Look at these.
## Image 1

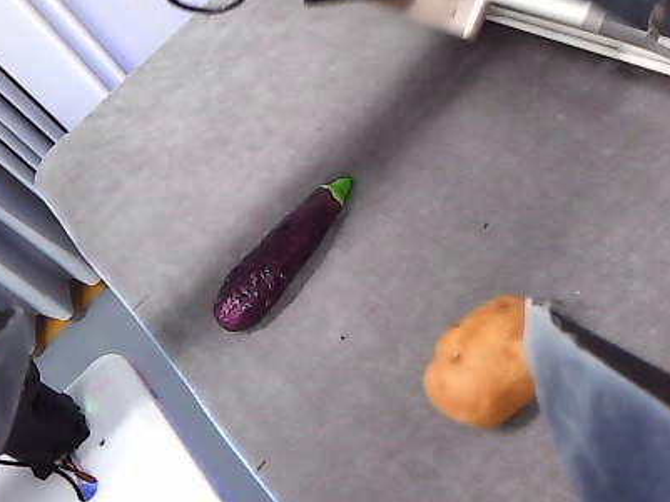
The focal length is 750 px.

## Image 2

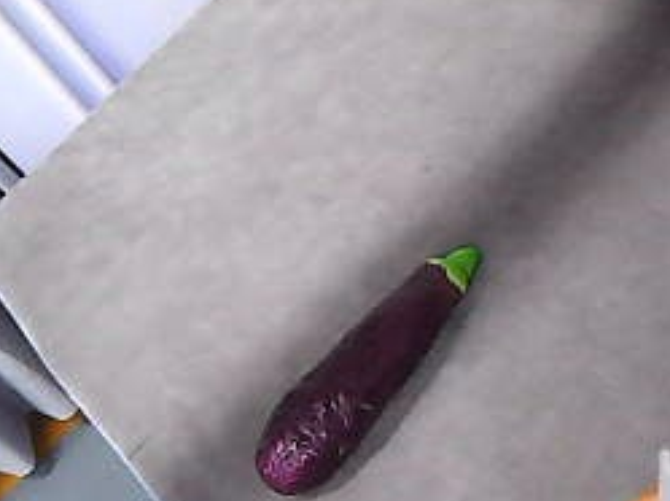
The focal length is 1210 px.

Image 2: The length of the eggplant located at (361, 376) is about 16.7 cm.
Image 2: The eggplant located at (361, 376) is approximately 4.1 cm in width.
